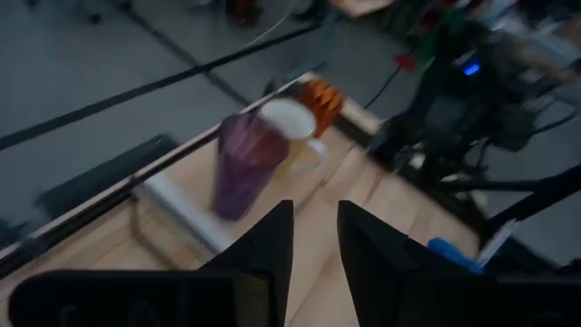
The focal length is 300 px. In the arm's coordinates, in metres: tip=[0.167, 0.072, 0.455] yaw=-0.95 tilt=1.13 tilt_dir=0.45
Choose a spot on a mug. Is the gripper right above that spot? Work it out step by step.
Mug: at (283, 112)
Where the gripper would land: below the picture
Gap right in the picture ≈ 0.041 m
Gap up in the picture ≈ 0.324 m
Picture right, in the arm's axes = (cos(yaw), sin(yaw)) = (cos(-0.95), sin(-0.95)) = (0.582, -0.813)
Picture up, in the arm's axes = (-sin(yaw), cos(yaw)) = (0.813, 0.582)
Move = gap right · picture right + gap up · picture up = 0.041 · (0.582, -0.813) + 0.324 · (0.813, 0.582) = (0.287, 0.155) m
New position = tip + move = (0.167, 0.072) + (0.287, 0.155) = (0.454, 0.227) m
Distance to move = √(0.287² + 0.155²) = 0.326 m
Lined up (within 0.02 m)? 0.326 ≥ 0.02, so no
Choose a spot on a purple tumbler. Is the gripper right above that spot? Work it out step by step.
Purple tumbler: at (252, 143)
Where the gripper would land: below the picture
Gap right in the picture ≈ -0.005 m
Gap up in the picture ≈ 0.206 m
Picture right, in the arm's axes = (cos(yaw), sin(yaw)) = (cos(-0.95), sin(-0.95)) = (0.582, -0.813)
Picture up, in the arm's axes = (-sin(yaw), cos(yaw)) = (0.813, 0.582)
Move = gap right · picture right + gap up · picture up = -0.005 · (0.582, -0.813) + 0.206 · (0.813, 0.582) = (0.165, 0.124) m
New position = tip + move = (0.167, 0.072) + (0.165, 0.124) = (0.332, 0.196) m
Distance to move = √(0.165² + 0.124²) = 0.206 m
Lined up (within 0.02 m)? 0.206 ≥ 0.02, so no
